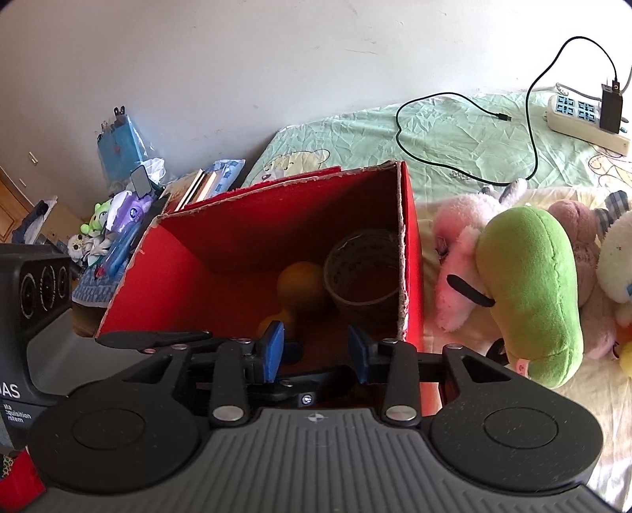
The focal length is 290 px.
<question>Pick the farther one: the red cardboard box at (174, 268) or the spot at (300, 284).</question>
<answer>red cardboard box</answer>
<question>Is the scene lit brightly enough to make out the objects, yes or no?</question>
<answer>Yes</answer>
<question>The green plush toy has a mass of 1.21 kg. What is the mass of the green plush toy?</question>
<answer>The green plush toy has a mass of 1.21 kg.</answer>
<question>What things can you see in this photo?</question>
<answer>I can see an open box with round orange items and a clear container inside, plush toys, a power strip, a black cable, a bed sheet, some books and a black gripper.</answer>
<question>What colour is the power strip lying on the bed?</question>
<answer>The power strip is white with blue sockets.</answer>
